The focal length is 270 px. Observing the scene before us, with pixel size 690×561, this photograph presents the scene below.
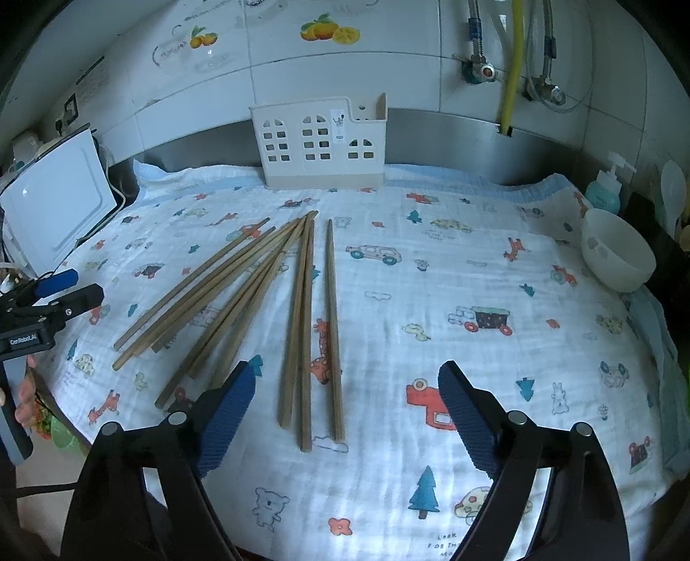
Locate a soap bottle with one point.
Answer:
(606, 190)

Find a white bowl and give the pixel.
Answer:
(616, 250)

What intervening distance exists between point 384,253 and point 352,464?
0.193 m

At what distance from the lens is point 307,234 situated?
0.277 m

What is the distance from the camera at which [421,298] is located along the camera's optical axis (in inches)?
8.54

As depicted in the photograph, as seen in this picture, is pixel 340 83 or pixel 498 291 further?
pixel 340 83

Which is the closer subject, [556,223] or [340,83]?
[556,223]

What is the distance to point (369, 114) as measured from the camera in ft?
1.075

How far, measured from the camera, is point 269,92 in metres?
0.364

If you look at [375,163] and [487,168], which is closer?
[375,163]

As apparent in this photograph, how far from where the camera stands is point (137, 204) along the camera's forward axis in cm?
45.4

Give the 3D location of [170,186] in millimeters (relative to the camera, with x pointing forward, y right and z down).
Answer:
(453, -378, -232)

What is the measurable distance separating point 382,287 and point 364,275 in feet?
0.069

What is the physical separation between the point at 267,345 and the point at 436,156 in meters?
0.408

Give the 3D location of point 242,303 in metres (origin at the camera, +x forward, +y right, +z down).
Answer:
(0.219, -0.088, 0.009)

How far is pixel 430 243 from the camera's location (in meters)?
0.270

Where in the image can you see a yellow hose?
(513, 64)

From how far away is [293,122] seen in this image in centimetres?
30.4

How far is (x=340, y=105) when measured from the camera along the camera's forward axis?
28.0 centimetres

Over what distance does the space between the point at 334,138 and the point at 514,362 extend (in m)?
0.335
